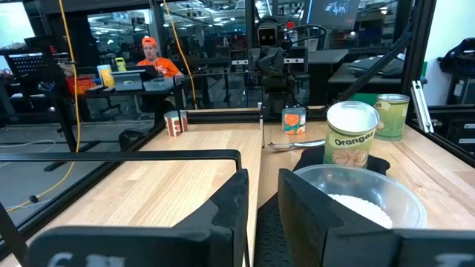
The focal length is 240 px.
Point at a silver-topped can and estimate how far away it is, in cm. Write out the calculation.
Location: (352, 116)
Opposite edges: (348, 165), (354, 100)
Apparent size = sqrt((354 - 348)**2 + (165 - 100)**2) = 65 px
True size ~ 9.7 cm
Distance from the camera = focal length * true size / apparent size = 240 * 9.7 / 65 = 35.8 cm
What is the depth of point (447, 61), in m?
2.89
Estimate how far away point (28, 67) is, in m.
2.48
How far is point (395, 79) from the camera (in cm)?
79.2
